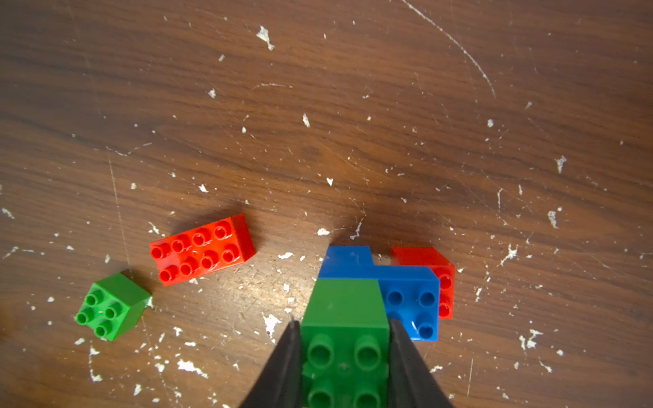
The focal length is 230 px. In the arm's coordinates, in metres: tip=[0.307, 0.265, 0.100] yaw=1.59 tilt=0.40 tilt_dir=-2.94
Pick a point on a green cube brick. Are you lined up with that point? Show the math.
Green cube brick: at (345, 327)
Going straight down, the gripper lands at: (338, 336)
Gap right in the picture ≈ 0.004 m
Gap up in the picture ≈ 0.014 m
Picture right, in the arm's axes = (cos(yaw), sin(yaw)) = (cos(1.59), sin(1.59)) = (-0.019, 1.000)
Picture up, in the arm's axes = (-sin(yaw), cos(yaw)) = (-1.000, -0.019)
Move = gap right · picture right + gap up · picture up = 0.004 · (-0.019, 1.000) + 0.014 · (-1.000, -0.019) = (-0.014, 0.004) m
Target = tip + move = (0.307, 0.265) + (-0.014, 0.004) = (0.293, 0.269) m
Distance to move = √((-0.014)² + 0.004²) = 0.015 m
Lined up (within 0.02 m)? 0.015 < 0.02, so yes
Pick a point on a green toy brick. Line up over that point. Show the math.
Green toy brick: at (114, 305)
Going straight down, the gripper lands at: (338, 336)
Gap right in the picture ≈ -0.168 m
Gap up in the picture ≈ -0.024 m (measured parallel to the ground, though from here the point appears above the landing spot)
Picture right, in the arm's axes = (cos(yaw), sin(yaw)) = (cos(1.59), sin(1.59)) = (-0.019, 1.000)
Picture up, in the arm's axes = (-sin(yaw), cos(yaw)) = (-1.000, -0.019)
Move = gap right · picture right + gap up · picture up = -0.168 · (-0.019, 1.000) + (-0.024) · (-1.000, -0.019) = (0.027, -0.168) m
Target = tip + move = (0.307, 0.265) + (0.027, -0.168) = (0.334, 0.097) m
Distance to move = √(0.027² + (-0.168)²) = 0.170 m
Already lined up (within 0.02 m)? 0.170 ≥ 0.02, so no
